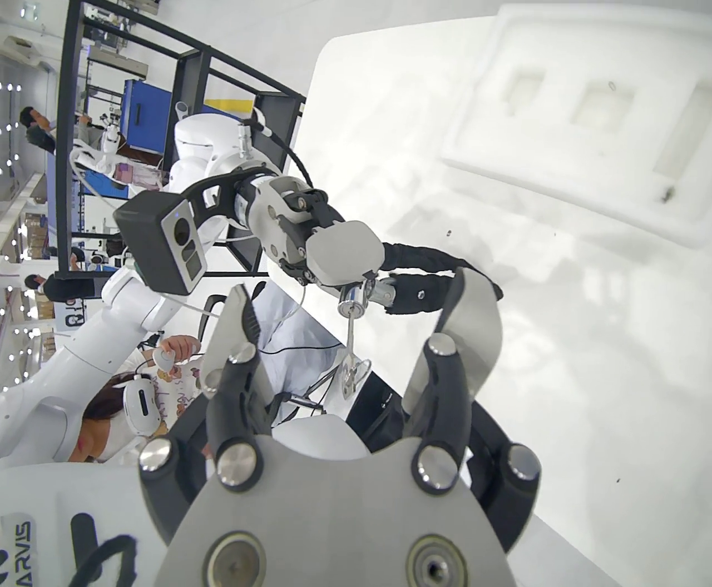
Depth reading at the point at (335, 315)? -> about 588 mm
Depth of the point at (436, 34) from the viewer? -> about 410 mm
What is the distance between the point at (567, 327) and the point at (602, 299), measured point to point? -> about 50 mm
